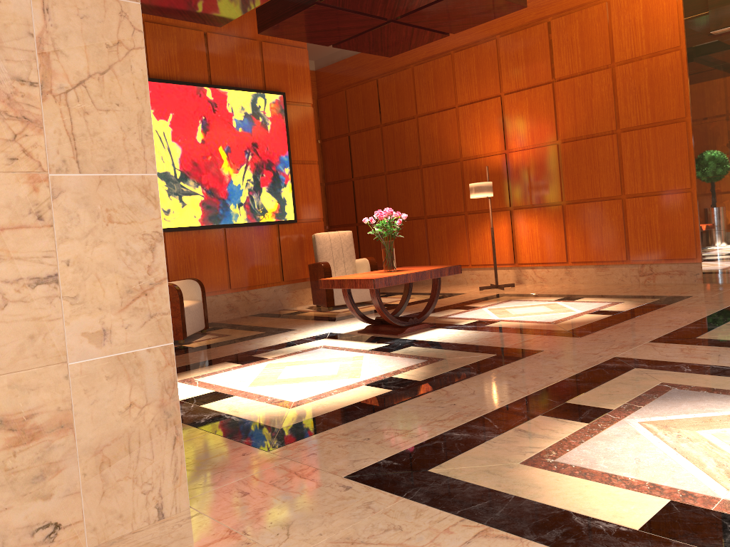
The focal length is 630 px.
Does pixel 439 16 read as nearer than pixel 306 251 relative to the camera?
Yes

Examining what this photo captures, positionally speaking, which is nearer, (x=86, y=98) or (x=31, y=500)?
(x=31, y=500)

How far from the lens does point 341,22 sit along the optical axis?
7057 millimetres

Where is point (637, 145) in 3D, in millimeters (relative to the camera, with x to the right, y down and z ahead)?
(3246, -1222, 7520)

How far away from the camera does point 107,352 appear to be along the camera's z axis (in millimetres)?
2074

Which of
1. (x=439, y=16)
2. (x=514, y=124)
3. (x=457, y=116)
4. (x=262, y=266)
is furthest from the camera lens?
(x=457, y=116)

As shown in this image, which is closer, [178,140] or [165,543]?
[165,543]

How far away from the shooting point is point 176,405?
2230 millimetres

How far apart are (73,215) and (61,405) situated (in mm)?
598

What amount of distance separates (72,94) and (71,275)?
1.92ft

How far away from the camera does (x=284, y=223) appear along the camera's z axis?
27.6ft

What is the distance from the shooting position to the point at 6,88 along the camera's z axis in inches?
74.8

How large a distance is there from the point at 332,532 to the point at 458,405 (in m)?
1.38

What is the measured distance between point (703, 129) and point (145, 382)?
6.87 metres

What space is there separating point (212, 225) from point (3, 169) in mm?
5732

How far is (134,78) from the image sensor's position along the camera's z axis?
85.7 inches

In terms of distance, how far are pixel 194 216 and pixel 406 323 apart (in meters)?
3.14

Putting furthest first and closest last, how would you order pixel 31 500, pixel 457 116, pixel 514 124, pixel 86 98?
1. pixel 457 116
2. pixel 514 124
3. pixel 86 98
4. pixel 31 500

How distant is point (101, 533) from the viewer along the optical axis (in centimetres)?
204

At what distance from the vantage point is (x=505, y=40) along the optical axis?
343 inches

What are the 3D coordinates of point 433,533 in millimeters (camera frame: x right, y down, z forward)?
(208, 863, 1908)

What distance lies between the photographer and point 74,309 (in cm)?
201

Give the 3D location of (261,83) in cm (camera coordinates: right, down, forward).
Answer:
(-134, -214, 822)
